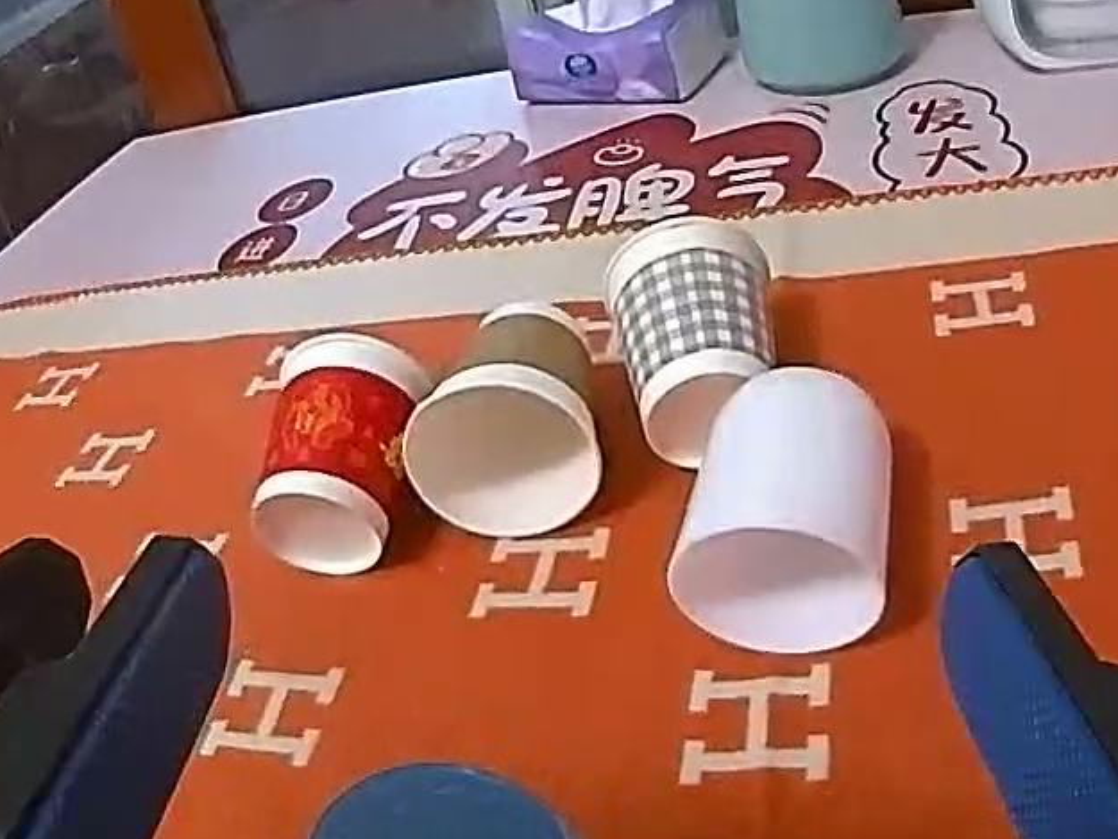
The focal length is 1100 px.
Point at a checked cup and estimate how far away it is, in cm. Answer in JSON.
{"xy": [691, 340], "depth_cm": 42.4}
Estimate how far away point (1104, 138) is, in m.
0.60
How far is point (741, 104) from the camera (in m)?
0.76
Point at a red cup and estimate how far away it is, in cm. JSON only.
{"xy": [333, 457], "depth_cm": 41.6}
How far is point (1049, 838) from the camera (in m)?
0.09
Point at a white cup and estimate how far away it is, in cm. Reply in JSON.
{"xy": [789, 510], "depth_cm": 33.0}
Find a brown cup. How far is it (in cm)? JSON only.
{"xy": [512, 430], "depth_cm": 41.9}
